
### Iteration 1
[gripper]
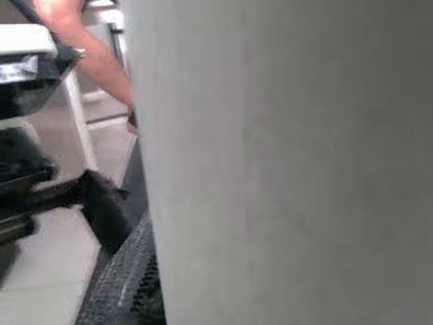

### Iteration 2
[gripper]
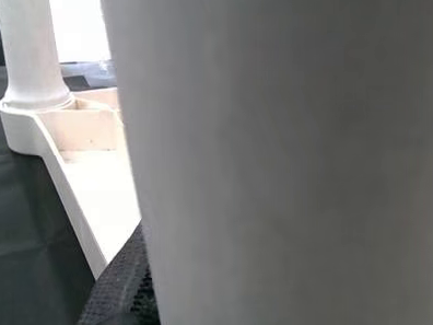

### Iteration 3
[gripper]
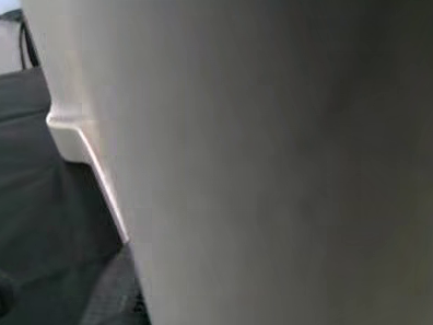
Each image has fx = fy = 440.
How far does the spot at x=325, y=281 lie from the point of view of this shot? Maybe 53 mm.
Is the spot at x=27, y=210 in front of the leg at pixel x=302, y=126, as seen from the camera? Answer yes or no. no
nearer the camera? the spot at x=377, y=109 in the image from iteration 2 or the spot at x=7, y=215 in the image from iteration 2 The spot at x=377, y=109 in the image from iteration 2 is closest.
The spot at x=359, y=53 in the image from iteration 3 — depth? About 39 mm from the camera.
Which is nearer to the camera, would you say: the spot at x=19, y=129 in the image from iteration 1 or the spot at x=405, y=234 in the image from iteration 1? The nearer one is the spot at x=405, y=234 in the image from iteration 1.
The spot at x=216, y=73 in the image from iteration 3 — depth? The spot at x=216, y=73 in the image from iteration 3 sits about 43 mm away.
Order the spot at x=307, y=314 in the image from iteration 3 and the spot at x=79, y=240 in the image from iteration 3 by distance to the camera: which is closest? The spot at x=307, y=314 in the image from iteration 3 is nearer.
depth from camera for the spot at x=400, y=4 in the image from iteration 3 Depth: 36 mm.
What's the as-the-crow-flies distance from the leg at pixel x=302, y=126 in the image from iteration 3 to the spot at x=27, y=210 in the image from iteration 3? Somewhere around 311 mm.
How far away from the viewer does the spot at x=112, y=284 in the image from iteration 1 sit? Depth: 68 mm.
